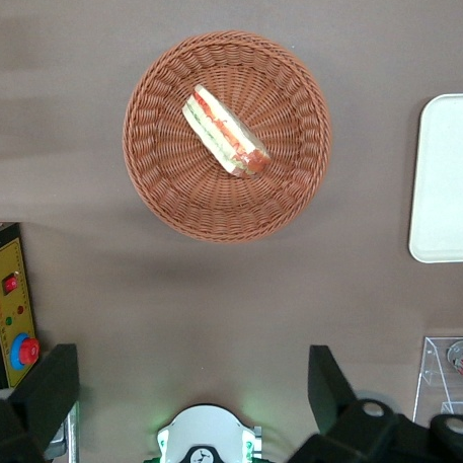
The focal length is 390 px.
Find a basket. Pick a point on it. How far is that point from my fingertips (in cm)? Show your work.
Where the fingertips would meet: pixel (196, 351), depth ≈ 16.3 cm
Basket: pixel (161, 179), depth ≈ 60.6 cm
Ahead = object depth − fingertip depth = 60.6 − 16.3 = 44.3 cm
Right of the fingertips ≈ -8.7 cm
Down from the fingertips ≈ -12.2 cm
Straight-line distance = √(ahead² + right² + down²) = √(44.3² + (-8.7)² + (-12.2)²) = 46.8 cm
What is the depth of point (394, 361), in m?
0.71
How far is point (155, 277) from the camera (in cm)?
67.4
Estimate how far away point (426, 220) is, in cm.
63.4
